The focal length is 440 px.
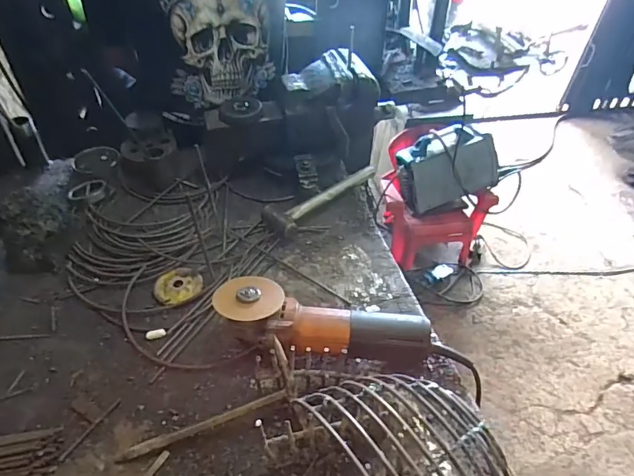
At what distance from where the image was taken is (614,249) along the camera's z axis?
2048 mm

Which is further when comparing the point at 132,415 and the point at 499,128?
the point at 499,128

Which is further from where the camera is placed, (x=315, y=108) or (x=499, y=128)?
(x=499, y=128)

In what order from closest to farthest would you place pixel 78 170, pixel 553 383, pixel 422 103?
pixel 78 170 < pixel 553 383 < pixel 422 103

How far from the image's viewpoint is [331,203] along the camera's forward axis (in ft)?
2.703

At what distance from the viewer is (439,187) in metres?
1.754

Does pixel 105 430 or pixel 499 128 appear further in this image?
pixel 499 128

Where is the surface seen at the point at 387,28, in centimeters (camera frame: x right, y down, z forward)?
(26.6, -79.0, 166.2)

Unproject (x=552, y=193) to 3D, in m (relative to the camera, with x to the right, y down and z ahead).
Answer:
(1.211, -0.229, 2.265)

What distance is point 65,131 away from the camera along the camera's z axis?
1456mm

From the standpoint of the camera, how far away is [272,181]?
0.864 metres

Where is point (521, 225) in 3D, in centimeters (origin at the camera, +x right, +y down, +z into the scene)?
(97.5, -5.8, 209.9)

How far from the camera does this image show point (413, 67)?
1.534 meters

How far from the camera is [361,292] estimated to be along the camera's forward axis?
2.279 feet

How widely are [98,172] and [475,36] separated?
1.351 metres

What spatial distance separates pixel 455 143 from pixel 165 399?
143.5cm

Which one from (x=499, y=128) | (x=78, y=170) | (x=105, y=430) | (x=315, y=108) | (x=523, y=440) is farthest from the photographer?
(x=499, y=128)

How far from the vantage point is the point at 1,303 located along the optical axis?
0.656m

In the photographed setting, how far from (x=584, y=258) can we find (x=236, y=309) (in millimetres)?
1966

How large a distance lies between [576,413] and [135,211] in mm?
1524

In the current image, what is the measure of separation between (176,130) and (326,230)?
38.7 centimetres

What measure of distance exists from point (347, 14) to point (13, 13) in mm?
938

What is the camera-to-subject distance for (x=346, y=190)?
2.716ft
